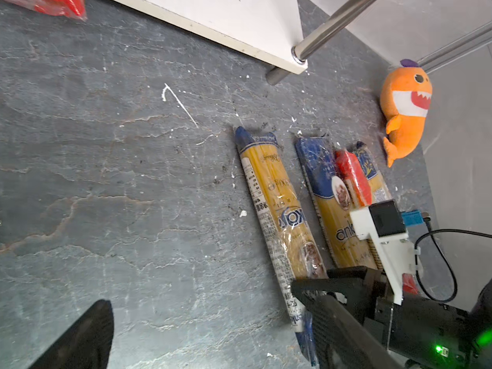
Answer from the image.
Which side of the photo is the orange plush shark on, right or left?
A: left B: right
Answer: B
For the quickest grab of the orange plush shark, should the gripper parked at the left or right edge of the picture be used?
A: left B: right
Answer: B
